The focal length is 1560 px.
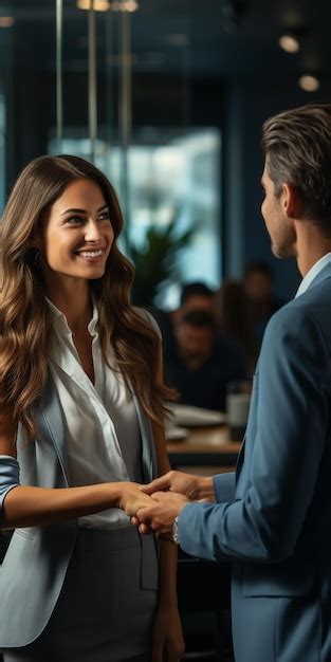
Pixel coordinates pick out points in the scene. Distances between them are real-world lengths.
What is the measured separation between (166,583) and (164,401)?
38 centimetres

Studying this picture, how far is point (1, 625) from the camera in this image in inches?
115

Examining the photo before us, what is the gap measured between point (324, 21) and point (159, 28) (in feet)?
4.80

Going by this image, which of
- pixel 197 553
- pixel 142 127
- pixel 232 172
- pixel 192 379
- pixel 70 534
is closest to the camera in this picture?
pixel 197 553

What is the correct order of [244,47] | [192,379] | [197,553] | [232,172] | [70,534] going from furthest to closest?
[232,172]
[244,47]
[192,379]
[70,534]
[197,553]

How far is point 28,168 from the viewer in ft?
10.2

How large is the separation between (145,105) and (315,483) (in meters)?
9.92

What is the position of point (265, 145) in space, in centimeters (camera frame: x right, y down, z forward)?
(16, -30, 255)

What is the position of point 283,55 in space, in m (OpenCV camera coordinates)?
(1.24, -2.89, 16.36)

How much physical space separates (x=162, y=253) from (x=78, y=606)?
33.4 ft

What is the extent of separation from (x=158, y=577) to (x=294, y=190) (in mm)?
925

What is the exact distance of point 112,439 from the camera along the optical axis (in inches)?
116

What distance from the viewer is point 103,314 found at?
317cm

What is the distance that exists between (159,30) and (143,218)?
176cm

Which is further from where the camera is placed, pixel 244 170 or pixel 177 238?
pixel 244 170

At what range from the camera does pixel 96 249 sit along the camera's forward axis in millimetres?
3049

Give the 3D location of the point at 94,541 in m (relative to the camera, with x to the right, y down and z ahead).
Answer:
(-0.13, 0.39, 2.92)

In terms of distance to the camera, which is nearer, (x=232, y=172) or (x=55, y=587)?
(x=55, y=587)

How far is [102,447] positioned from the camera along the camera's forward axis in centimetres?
298

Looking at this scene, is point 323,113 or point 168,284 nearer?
point 323,113

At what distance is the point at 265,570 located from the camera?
2.47 meters

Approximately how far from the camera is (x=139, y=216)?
14.6 m

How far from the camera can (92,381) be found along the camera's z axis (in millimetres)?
3097
